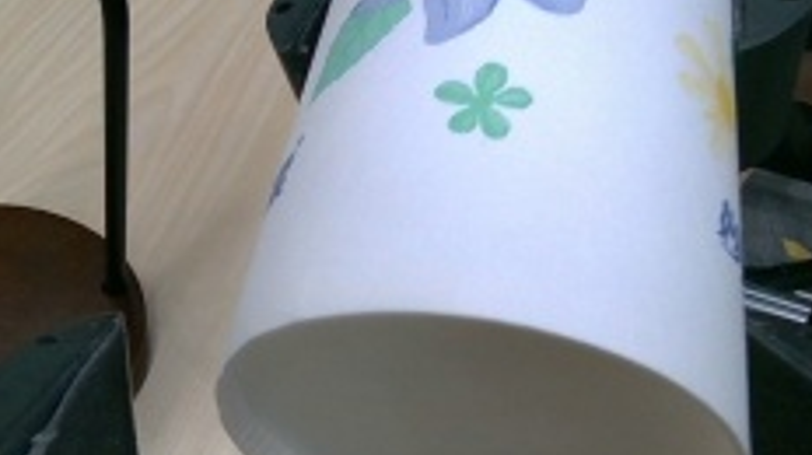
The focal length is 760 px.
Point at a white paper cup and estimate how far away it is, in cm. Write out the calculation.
Pixel: (484, 386)
Opposite edges: (267, 224), (736, 224)
Size in pixels = 736 - 267 = 469 px
Actual size ≈ 4.7 cm
Distance from the camera = focal length * actual size / size in pixels = 760 * 4.7 / 469 = 7.6 cm
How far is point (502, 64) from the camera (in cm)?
7.3
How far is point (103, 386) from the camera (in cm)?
8.8
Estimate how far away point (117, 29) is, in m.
0.189
